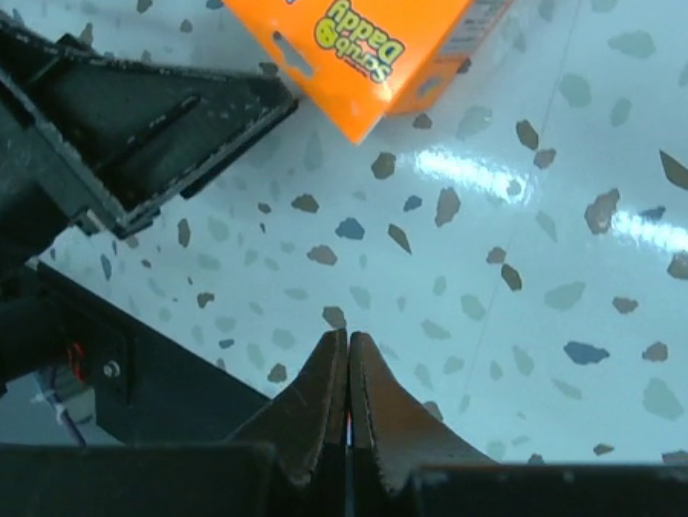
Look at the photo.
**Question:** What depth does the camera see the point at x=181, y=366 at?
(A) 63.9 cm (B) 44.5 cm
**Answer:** (B) 44.5 cm

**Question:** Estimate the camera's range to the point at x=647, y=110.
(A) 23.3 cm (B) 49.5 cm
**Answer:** (A) 23.3 cm

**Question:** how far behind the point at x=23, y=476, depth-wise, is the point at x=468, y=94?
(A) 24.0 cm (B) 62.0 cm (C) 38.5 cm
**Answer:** (A) 24.0 cm

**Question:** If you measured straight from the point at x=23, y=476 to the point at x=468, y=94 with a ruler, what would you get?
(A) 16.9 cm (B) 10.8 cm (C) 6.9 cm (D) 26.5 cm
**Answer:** (D) 26.5 cm

